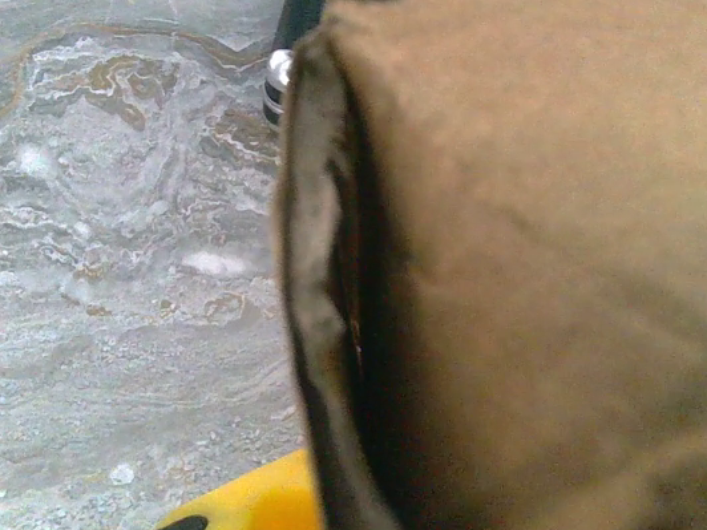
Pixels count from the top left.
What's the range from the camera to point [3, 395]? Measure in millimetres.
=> Somewhere near 254 millimetres.
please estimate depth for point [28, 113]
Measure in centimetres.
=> Its depth is about 29.3 centimetres.
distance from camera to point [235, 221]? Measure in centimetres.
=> It's 30.1 centimetres away.
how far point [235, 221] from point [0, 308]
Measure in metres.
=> Estimated: 0.124 metres.
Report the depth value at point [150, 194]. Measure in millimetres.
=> 295 millimetres or so.
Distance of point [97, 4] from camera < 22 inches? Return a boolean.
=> True
